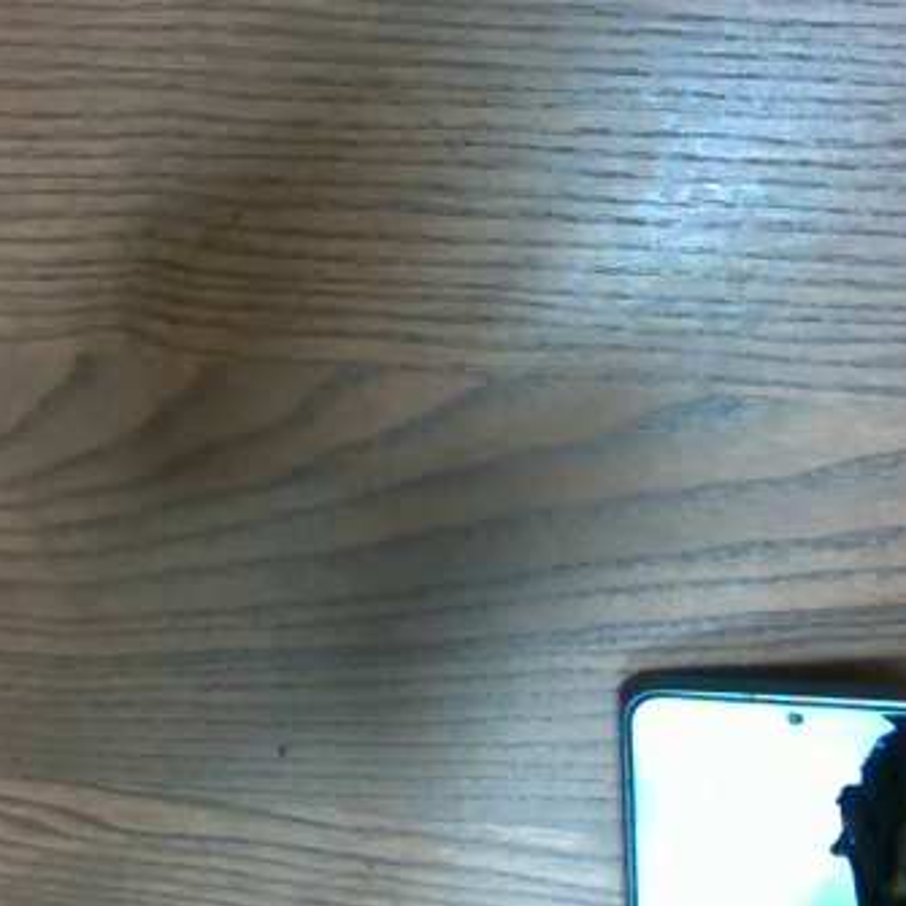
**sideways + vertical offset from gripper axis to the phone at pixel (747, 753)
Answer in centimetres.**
right by 8.8 cm, down by 7.7 cm

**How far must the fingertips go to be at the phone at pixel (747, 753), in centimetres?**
14.7 cm

